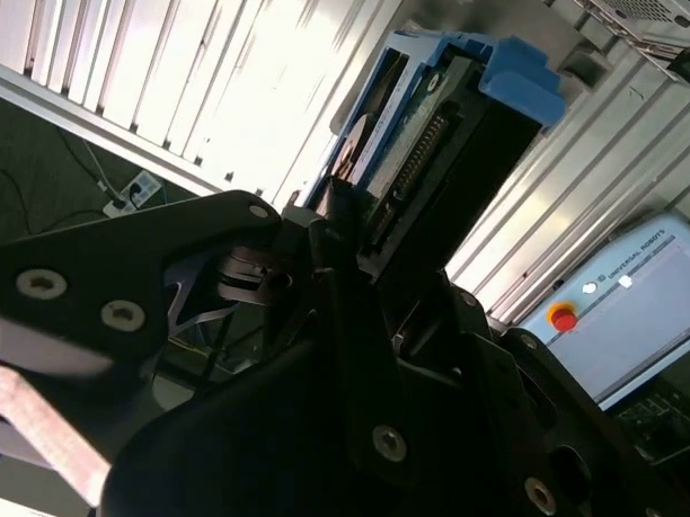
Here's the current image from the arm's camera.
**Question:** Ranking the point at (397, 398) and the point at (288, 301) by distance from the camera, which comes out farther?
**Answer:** The point at (288, 301).

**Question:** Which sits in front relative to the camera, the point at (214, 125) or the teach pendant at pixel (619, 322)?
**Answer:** The point at (214, 125).

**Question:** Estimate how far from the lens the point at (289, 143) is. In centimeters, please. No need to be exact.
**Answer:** 52 centimeters.

